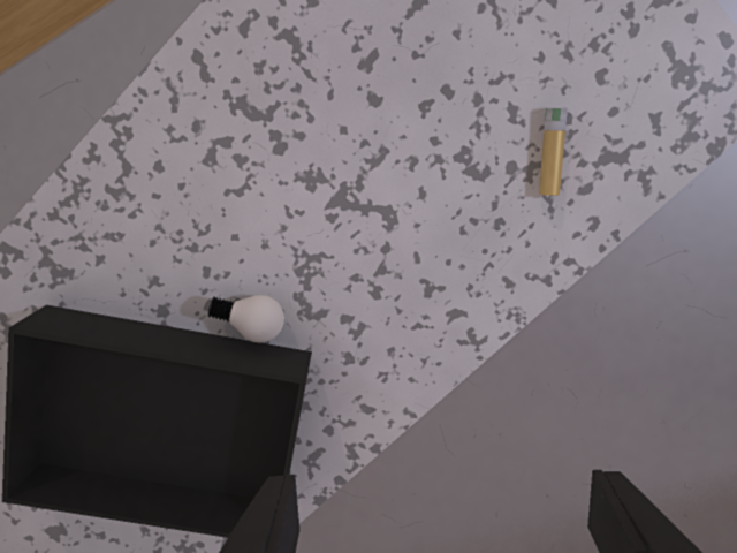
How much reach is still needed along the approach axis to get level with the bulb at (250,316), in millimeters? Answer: 174 mm
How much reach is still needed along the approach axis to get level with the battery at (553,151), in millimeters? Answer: 196 mm
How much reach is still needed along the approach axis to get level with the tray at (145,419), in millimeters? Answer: 190 mm
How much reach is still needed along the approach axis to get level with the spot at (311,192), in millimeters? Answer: 201 mm
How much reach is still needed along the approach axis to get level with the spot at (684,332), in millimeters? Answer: 208 mm
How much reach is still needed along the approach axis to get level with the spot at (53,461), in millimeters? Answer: 187 mm
